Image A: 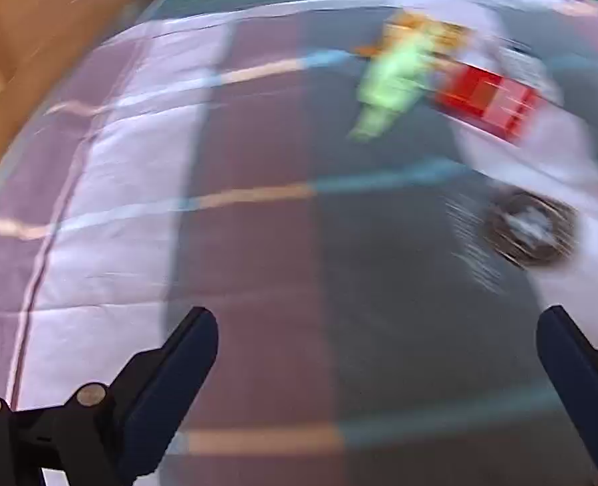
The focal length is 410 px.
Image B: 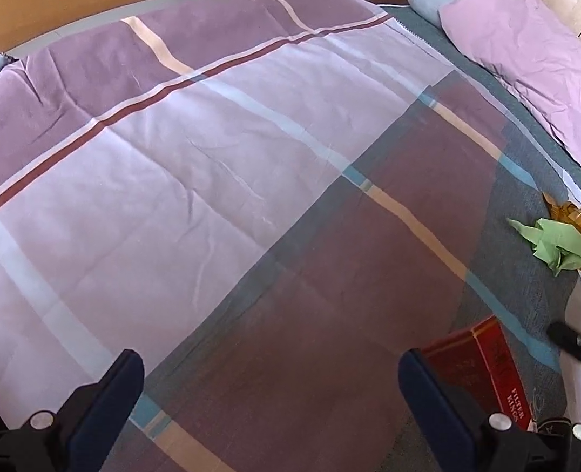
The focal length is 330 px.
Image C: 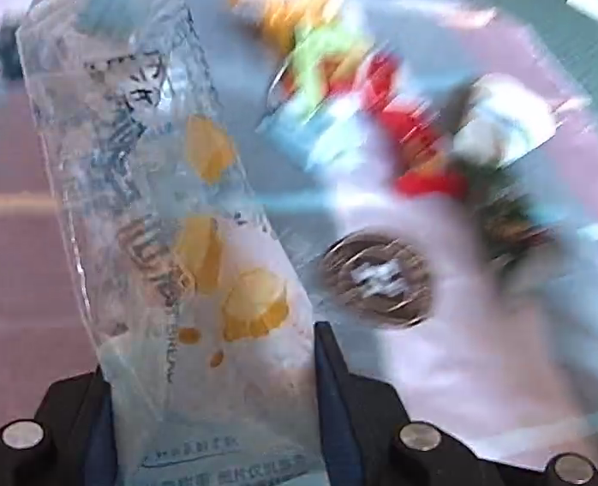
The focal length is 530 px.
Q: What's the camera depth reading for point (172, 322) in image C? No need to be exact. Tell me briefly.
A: Approximately 95 millimetres.
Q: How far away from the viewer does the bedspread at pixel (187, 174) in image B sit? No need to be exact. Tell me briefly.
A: I'd estimate 197 millimetres.
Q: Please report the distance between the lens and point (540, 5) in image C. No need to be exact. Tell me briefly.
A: Roughly 862 millimetres from the viewpoint.
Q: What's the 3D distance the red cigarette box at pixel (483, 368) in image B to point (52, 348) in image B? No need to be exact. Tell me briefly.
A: Estimated: 209 millimetres.
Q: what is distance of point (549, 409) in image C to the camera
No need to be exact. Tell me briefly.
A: Around 303 millimetres.
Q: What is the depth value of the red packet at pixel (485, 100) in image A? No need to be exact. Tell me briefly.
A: I'd estimate 347 millimetres.
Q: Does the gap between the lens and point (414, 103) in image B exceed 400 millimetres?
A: No.
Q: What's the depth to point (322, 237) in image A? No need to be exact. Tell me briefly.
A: Point (322, 237) in image A sits about 318 millimetres away.
